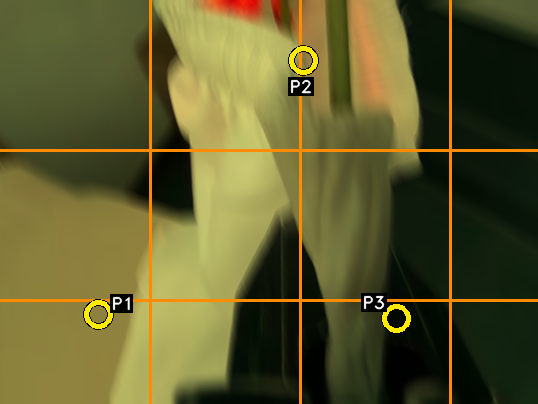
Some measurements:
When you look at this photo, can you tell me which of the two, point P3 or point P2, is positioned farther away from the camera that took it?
Point P2.
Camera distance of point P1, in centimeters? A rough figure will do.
It's about 34cm away.
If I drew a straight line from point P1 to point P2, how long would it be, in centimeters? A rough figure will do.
Somewhere around 32cm.
